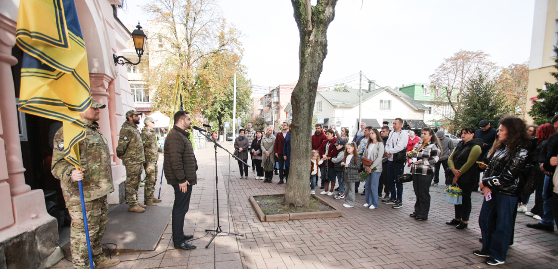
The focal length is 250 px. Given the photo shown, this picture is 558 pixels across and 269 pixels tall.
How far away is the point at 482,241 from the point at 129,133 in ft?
20.2

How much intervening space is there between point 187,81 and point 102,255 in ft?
49.1

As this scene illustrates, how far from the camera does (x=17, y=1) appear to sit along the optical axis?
3.04m

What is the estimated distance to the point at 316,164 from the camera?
23.4ft

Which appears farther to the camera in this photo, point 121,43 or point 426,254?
point 121,43

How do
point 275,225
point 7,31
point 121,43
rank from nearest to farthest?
point 7,31, point 275,225, point 121,43

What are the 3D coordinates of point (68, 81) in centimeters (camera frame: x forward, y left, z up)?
(252, 210, 52)

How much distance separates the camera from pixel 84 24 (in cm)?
508

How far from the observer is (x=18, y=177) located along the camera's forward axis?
301 centimetres

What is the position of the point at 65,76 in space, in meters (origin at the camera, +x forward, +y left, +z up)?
(2.51, 2.12, 0.57)

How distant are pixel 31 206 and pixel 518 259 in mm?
6418

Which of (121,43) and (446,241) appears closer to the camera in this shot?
(446,241)

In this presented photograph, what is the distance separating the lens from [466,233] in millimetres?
4402

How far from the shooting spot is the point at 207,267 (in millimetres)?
3141

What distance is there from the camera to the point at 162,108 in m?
18.5

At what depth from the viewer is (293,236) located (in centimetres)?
415

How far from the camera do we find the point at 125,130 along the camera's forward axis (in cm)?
492

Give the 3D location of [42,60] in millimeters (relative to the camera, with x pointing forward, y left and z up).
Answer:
(2301, 2146, 674)

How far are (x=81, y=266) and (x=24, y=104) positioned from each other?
1.86m

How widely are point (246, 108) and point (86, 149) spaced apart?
140 ft

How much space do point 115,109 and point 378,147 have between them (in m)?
6.22

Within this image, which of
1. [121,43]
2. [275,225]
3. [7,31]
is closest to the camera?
[7,31]

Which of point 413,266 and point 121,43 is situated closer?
point 413,266
